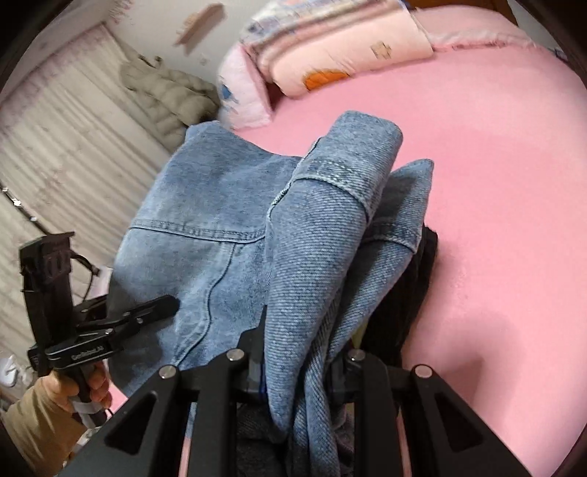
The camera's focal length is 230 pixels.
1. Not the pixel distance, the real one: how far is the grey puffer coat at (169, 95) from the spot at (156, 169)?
It's about 24.1 inches.
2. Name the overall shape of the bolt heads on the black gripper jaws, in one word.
Round
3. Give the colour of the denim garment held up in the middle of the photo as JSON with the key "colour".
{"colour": "blue"}
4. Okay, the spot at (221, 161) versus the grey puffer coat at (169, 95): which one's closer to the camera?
The spot at (221, 161), I think.
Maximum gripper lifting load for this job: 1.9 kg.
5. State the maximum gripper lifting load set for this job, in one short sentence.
The maximum gripper lifting load is 1.9 kg.
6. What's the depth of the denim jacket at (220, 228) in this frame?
It's roughly 7.1 inches from the lens.
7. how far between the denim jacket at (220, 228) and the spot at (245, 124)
That's roughly 35.1 inches.
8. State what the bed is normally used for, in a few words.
Sleeping or resting on
